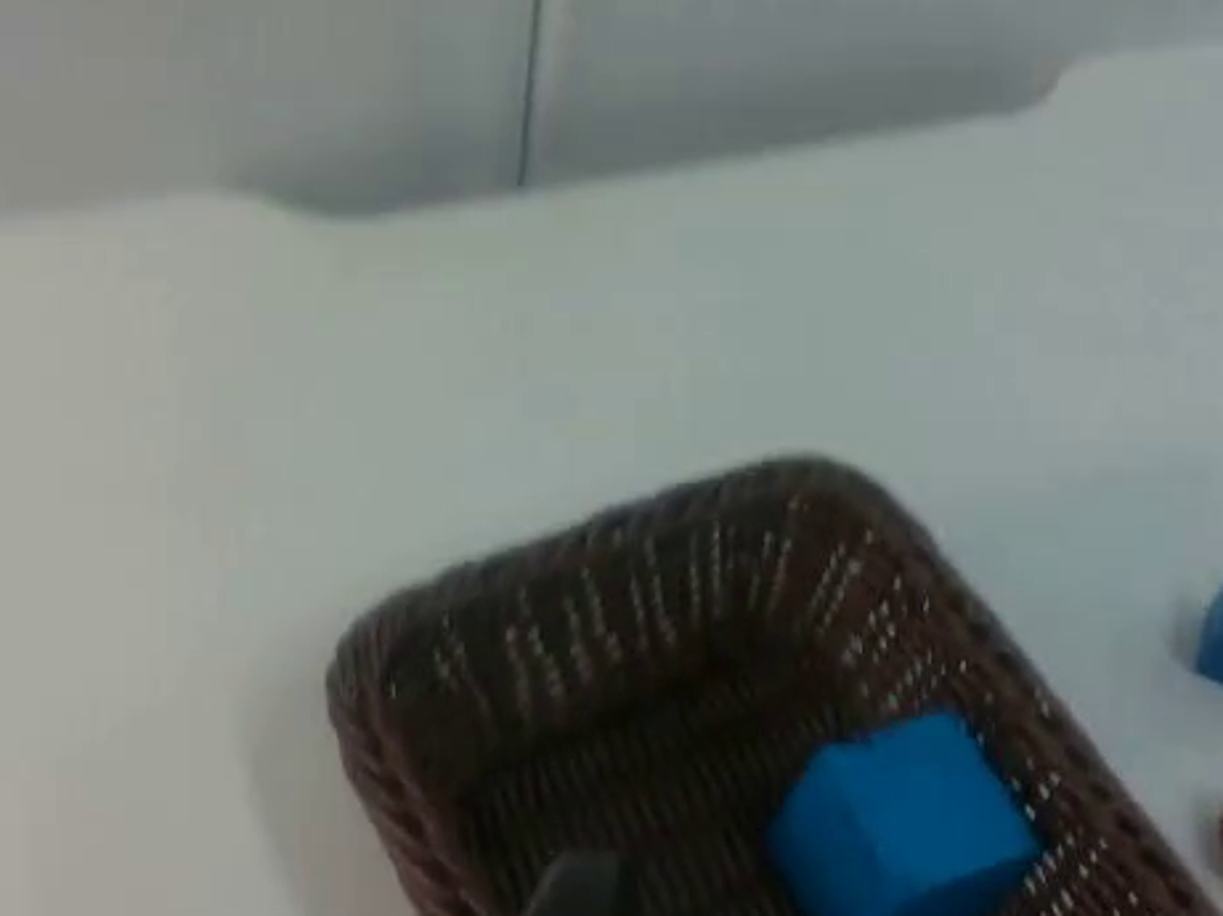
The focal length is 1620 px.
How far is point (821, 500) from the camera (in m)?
0.523
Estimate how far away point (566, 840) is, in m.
0.500
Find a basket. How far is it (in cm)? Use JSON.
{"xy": [619, 683], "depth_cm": 52.7}
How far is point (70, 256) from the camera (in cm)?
63.3
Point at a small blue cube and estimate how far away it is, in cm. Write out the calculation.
Location: (903, 842)
Opposite edges: (794, 895), (1005, 783)
Span in the image = √((1005 − 794)² + (895 − 783)²) = 239 px
Actual span ≈ 7.1 cm
Distance = focal length × actual span / span in the image = 1620 × 7.1 / 239 = 48.1 cm
